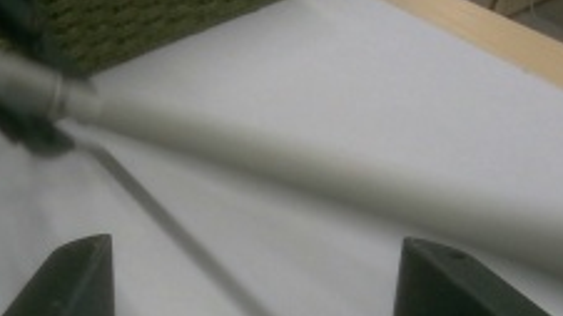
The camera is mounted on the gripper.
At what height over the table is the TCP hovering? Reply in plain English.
To bring its tips level with the table, the hand must descend 14.6 cm.
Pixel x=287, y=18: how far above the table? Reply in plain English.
Relative to the table, the height of pixel x=287, y=18 is 0.0 cm.
